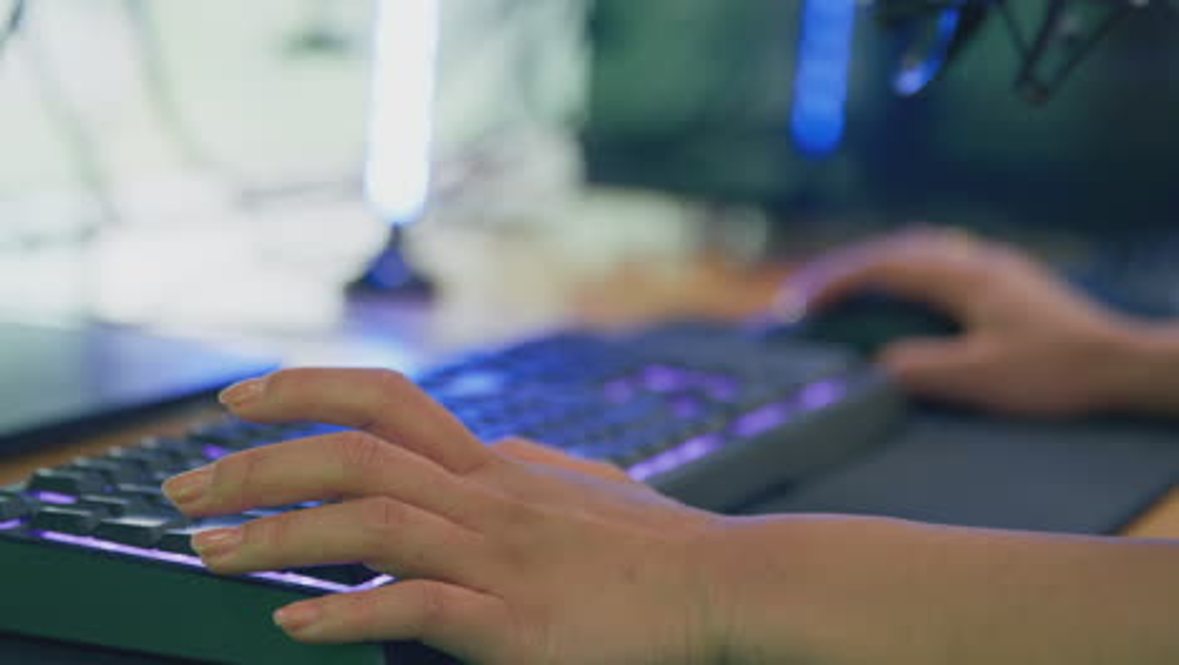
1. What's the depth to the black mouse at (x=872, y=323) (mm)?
1077 mm
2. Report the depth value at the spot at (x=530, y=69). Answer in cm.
130.0 cm
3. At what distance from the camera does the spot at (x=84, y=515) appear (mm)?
696 mm
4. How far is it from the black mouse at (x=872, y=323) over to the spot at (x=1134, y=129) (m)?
0.438 m
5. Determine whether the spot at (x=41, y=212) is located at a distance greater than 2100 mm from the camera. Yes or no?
No
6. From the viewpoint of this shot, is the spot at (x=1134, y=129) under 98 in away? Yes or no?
Yes
